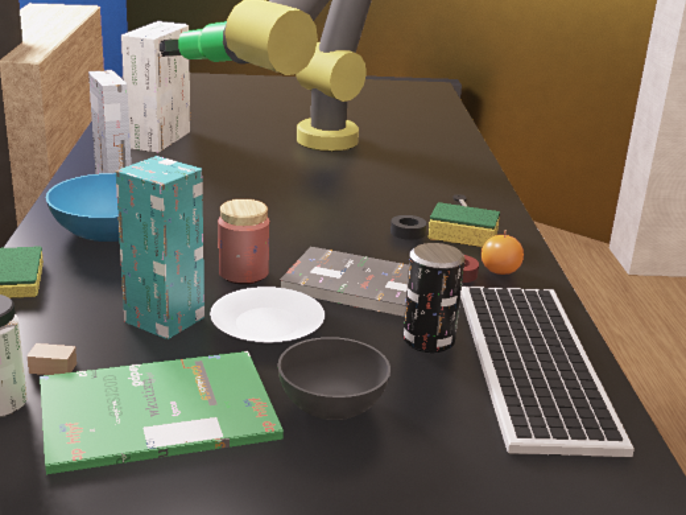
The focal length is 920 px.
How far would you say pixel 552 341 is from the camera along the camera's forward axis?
113.4 cm

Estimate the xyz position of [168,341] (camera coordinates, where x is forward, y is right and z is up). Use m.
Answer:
(1.118, -0.214, -0.103)

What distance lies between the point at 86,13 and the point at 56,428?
1.97 metres

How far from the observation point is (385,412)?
1005 millimetres

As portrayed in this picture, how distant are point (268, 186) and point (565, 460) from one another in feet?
2.73

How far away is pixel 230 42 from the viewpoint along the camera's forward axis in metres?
1.38

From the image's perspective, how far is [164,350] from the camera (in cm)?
109.8

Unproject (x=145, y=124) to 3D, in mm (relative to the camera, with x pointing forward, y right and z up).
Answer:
(1734, -374, 251)

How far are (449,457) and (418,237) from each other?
1.819 ft

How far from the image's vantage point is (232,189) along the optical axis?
1596mm

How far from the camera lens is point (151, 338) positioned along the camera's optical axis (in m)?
1.12

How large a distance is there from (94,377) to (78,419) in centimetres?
8.1

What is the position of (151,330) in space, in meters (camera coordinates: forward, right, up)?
(1.132, -0.238, -0.091)

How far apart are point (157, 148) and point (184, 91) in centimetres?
14.5

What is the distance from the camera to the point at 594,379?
1064mm

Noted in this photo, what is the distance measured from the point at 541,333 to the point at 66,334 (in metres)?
0.59

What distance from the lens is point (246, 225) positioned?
1.23 metres

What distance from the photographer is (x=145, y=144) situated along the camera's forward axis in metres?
1.75
